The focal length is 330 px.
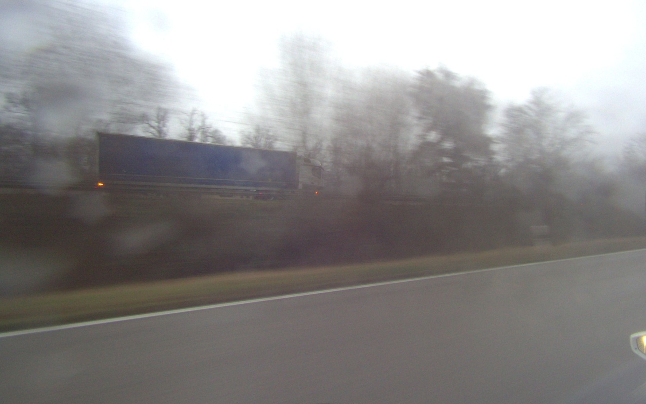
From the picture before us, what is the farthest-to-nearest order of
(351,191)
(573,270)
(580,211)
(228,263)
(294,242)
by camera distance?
1. (580,211)
2. (351,191)
3. (294,242)
4. (228,263)
5. (573,270)

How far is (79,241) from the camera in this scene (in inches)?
307

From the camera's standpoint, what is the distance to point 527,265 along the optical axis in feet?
27.8

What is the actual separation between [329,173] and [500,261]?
20.0 ft

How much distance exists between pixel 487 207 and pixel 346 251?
12.0 metres

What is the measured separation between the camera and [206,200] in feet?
36.9

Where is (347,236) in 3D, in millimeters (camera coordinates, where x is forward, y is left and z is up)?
(11483, -743, -1073)

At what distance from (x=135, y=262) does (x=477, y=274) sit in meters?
7.99

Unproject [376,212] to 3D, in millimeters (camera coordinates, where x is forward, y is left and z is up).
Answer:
(12643, -1944, -308)

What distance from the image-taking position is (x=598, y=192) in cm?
2311

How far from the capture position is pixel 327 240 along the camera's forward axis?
36.0 feet

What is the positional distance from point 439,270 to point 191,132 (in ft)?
27.5

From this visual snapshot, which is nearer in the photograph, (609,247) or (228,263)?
(228,263)

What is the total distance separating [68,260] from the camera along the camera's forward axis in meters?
8.91

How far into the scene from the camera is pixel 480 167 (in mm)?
18412

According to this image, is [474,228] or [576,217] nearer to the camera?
[474,228]

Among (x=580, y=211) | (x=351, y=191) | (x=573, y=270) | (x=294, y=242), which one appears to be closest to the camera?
(x=573, y=270)

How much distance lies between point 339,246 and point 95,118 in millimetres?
7723

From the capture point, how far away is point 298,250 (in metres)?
11.1

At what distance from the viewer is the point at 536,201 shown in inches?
754

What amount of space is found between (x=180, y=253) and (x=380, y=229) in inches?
272

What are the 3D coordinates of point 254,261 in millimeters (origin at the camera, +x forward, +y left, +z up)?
(9551, 2056, -1586)

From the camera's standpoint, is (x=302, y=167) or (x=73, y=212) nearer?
(x=73, y=212)
